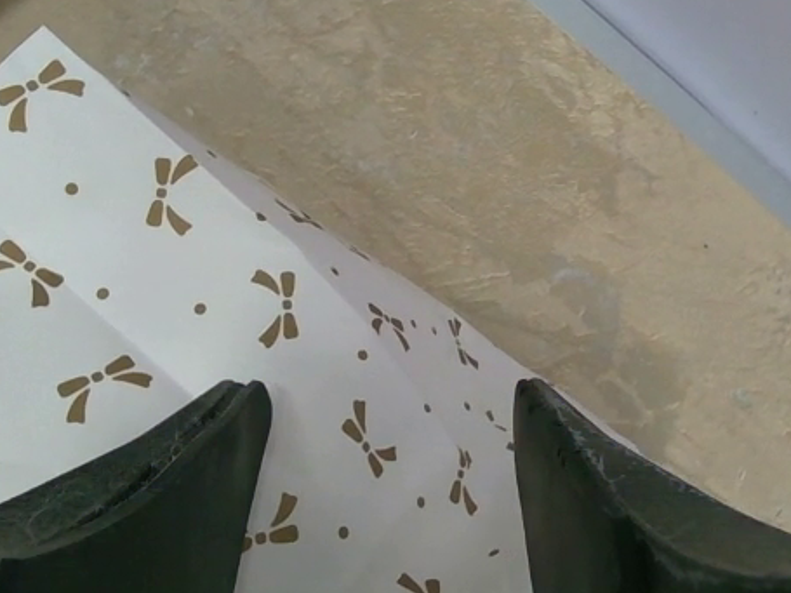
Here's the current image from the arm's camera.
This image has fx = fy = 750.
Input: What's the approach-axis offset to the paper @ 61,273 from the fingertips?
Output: Roughly 0.020 m.
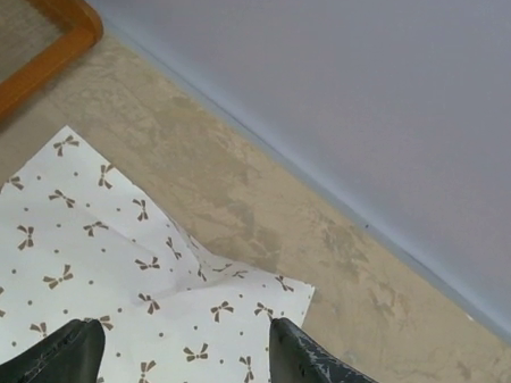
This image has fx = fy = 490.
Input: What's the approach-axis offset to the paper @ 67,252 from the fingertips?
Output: Roughly 0.120 m.
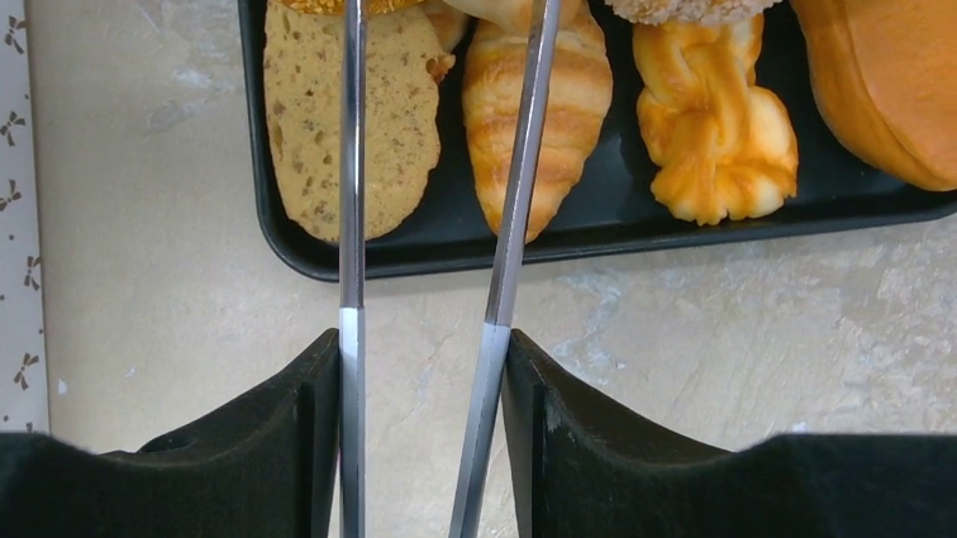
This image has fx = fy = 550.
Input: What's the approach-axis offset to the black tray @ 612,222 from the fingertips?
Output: Roughly 0.110 m.
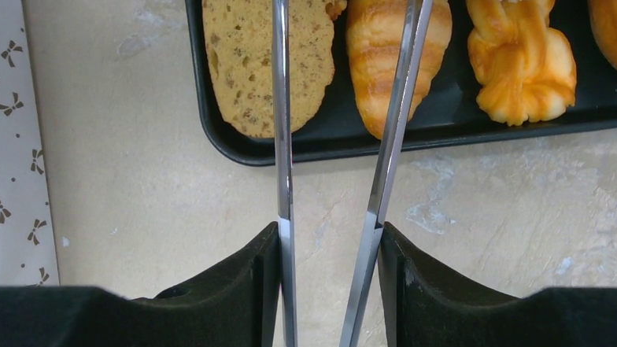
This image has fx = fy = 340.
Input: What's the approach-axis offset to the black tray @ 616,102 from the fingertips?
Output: Roughly 0.124 m.
